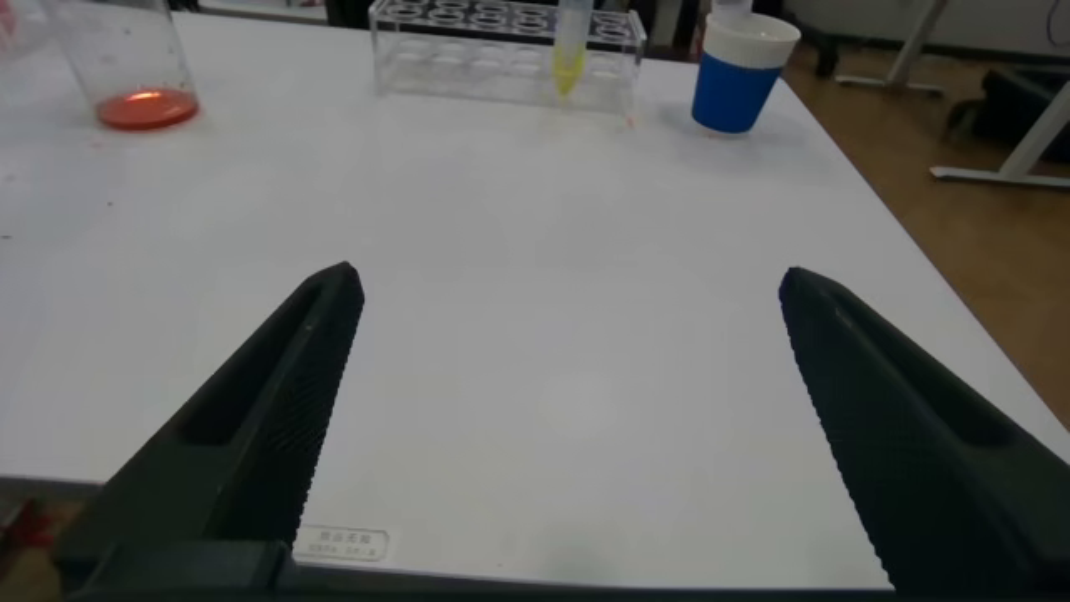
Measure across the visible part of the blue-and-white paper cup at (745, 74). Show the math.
Actual span ≈ 6.4 cm
Edge pixels: (700, 67), (776, 79)
Span in the image = √((776 − 700)² + (79 − 67)²) = 77 px
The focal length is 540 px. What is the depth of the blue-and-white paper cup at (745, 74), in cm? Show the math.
Depth = focal length × actual span ÷ span in the image = 540 × 6.4 ÷ 77 = 44.9 cm
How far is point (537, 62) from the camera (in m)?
0.557
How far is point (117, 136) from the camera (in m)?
0.414
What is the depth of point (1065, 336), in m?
1.447
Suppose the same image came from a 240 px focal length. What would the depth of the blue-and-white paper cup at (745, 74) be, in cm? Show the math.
Depth = focal length × actual span ÷ span in the image = 240 × 6.4 ÷ 77 = 19.9 cm
